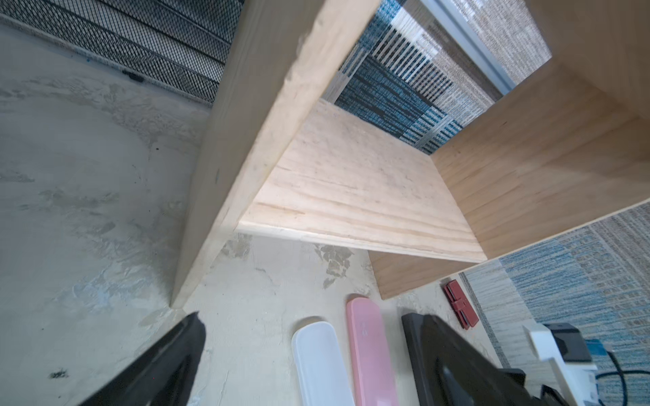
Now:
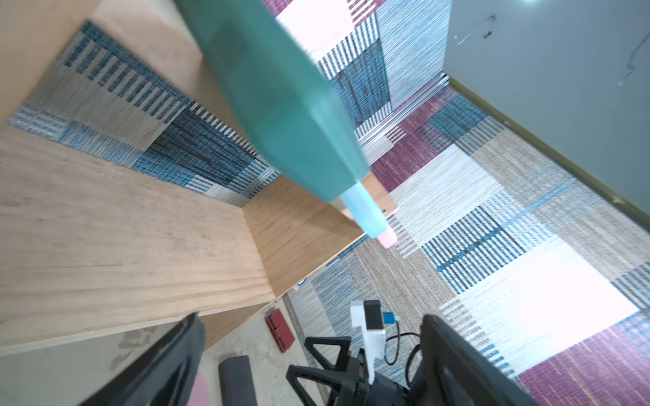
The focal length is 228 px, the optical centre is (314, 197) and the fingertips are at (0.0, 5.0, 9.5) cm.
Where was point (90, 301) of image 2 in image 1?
[346, 214]
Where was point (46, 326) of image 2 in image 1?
[326, 225]
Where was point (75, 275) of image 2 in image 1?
[332, 189]
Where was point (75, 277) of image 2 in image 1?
[332, 191]
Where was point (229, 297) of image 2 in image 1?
[443, 244]
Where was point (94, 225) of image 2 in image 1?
[333, 152]
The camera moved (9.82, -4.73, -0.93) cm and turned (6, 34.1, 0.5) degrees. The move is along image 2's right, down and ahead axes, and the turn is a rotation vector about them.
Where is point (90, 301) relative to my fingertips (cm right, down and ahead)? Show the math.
Match in image 1: (346, 214)
Lens distortion: small
Without the rotation = (346, 214) rotated by (-6, -34.1, -0.5) degrees = (202, 242)
Parallax in x = 202 - 90 = 112 px
Pixels from centre = 202 - 314 = -112 px
Depth = (focal length * move right - pixels from centre * move ahead) / parallax = (228 * 9.82 - (-112) * (-0.93)) / 112 = (2238.96 - 104.16) / 112 = 2134.8 / 112 = 19.1 cm
Right of the camera ~ -18.8 cm
Down from the camera ~ 8.3 cm
From the fingertips = (right, down, depth) - fingertips = (-18.8, 8.3, 19.1) - (0.0, 5.0, 9.5) = (-18.8, 3.3, 9.6) cm
Would closing now pinch that exact spot? no
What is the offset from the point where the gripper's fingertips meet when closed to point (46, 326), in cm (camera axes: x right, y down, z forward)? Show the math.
Match in image 1: (326, 225)
Lens distortion: small
Without the rotation = (326, 225) rotated by (-6, -34.1, -0.5) degrees = (175, 258)
Parallax in x = 175 - 46 = 129 px
Pixels from centre = 175 - 314 = -139 px
Depth = (focal length * move right - pixels from centre * move ahead) / parallax = (228 * 9.82 - (-139) * (-0.93)) / 129 = (2238.96 - 129.27) / 129 = 2109.69 / 129 = 16.4 cm
Right of the camera ~ -19.3 cm
Down from the camera ~ 8.8 cm
From the fingertips = (right, down, depth) - fingertips = (-19.3, 8.8, 16.4) - (0.0, 5.0, 9.5) = (-19.3, 3.8, 6.9) cm
Would closing now pinch that exact spot? no
